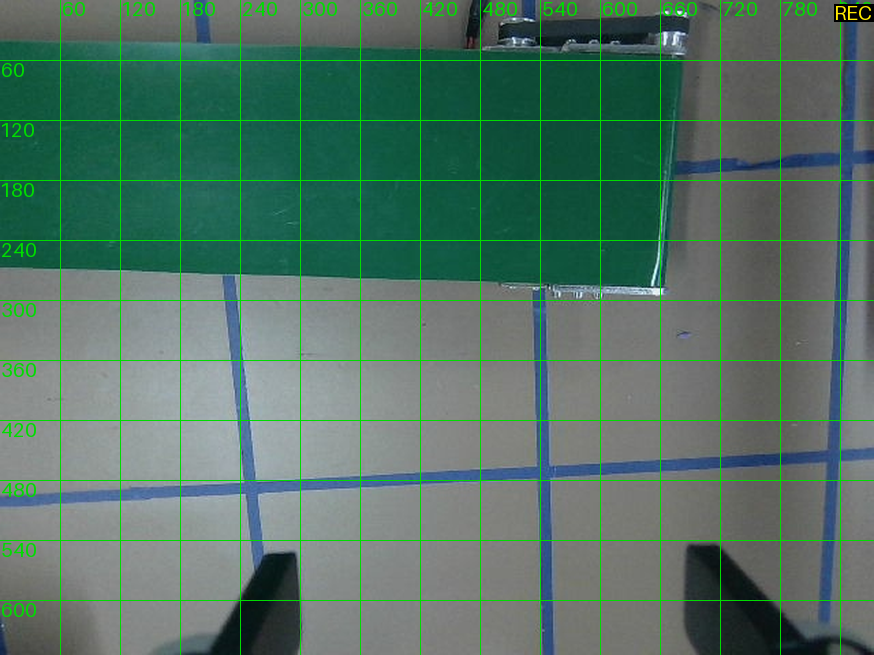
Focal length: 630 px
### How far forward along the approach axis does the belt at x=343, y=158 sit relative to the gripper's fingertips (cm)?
approximately 27 cm

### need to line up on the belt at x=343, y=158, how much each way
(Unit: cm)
8 cm to the left, then 15 cm up

